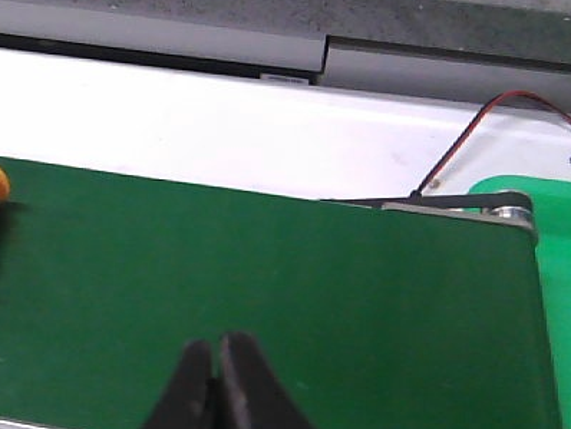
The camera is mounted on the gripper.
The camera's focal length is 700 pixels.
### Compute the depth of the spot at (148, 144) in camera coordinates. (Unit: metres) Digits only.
0.497

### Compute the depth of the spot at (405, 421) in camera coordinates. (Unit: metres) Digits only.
0.304

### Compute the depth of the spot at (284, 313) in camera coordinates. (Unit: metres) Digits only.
0.334

